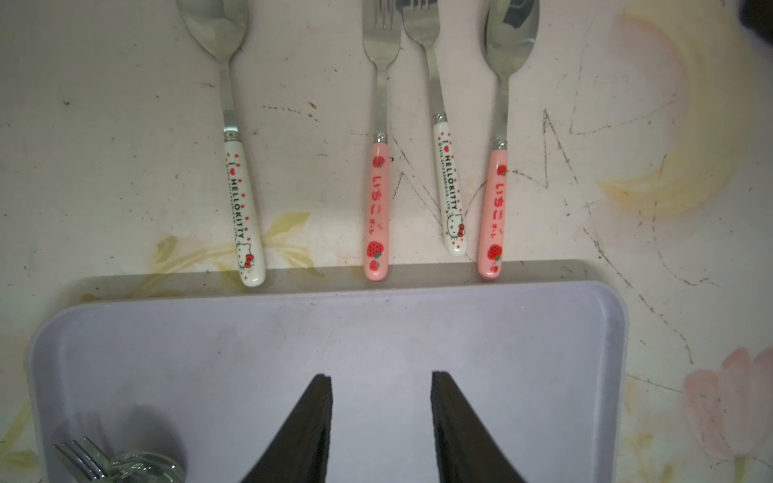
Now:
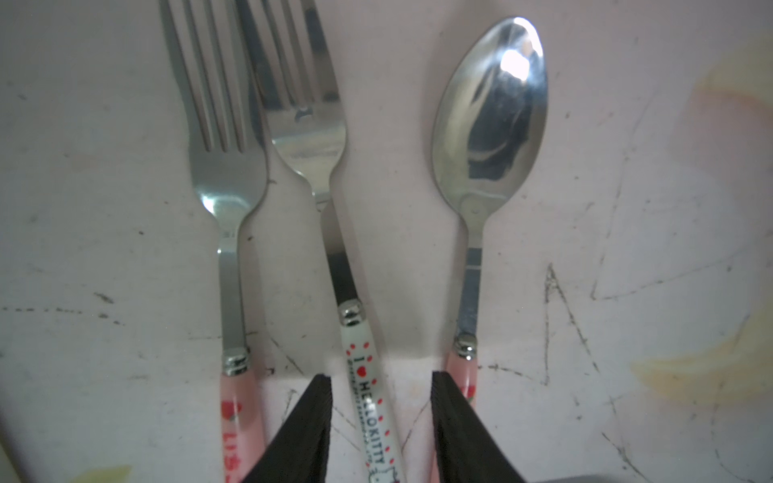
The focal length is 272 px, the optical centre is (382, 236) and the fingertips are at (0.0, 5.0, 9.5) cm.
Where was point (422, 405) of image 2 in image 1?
[474, 192]
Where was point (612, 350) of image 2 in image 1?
[585, 169]
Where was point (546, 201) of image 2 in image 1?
[541, 71]
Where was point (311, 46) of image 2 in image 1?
out of view
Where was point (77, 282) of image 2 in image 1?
[301, 95]
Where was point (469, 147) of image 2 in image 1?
[503, 23]
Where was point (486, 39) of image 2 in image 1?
out of view
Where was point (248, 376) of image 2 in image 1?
[386, 148]
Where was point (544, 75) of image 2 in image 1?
out of view
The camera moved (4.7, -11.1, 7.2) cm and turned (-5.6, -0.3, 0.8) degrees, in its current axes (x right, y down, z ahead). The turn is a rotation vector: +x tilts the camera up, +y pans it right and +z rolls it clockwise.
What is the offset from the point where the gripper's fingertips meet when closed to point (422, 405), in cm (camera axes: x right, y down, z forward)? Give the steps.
Same point in image 1: (474, 192)
Lens distortion: small
With the camera's turn undone = (474, 192) rotated by (5.6, 0.3, -0.8) degrees = (477, 163)
Parallax in y = 163 − 405 = -242 px
Pixels from centre = 163 − 236 = -73 px
Depth = (focal length × move down − pixels from centre × move ahead) / parallax = (272 × (-11.1) − (-73) × 7.2) / (-242) = (-3019.2 − (-525.6)) / (-242) = -2493.6 / (-242) = 10.3 cm
Right of the camera ≈ 1.5 cm
Down from the camera ≈ 6.0 cm
Offset = (right, down, depth) − fingertips = (1.5, 6.0, 10.3) − (0.0, 5.0, 9.5) = (1.5, 1.0, 0.8) cm
Would closing now pinch that exact spot? maybe
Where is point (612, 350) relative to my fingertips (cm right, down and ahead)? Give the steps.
Same point in image 1: (585, 169)
Lens distortion: small
With the camera's turn undone = (585, 169) rotated by (5.6, 0.3, -0.8) degrees = (592, 137)
Parallax in y = 137 − 350 = -213 px
Pixels from centre = 137 − 236 = -99 px
Depth = (focal length × move down − pixels from centre × move ahead) / parallax = (272 × (-11.1) − (-99) × 7.2) / (-213) = (-3019.2 − (-712.8)) / (-213) = -2306.4 / (-213) = 10.8 cm
Right of the camera ≈ 9.2 cm
Down from the camera ≈ 4.3 cm
Offset = (right, down, depth) − fingertips = (9.2, 4.3, 10.8) − (0.0, 5.0, 9.5) = (9.2, -0.7, 1.3) cm
Would closing now pinch that exact spot? no
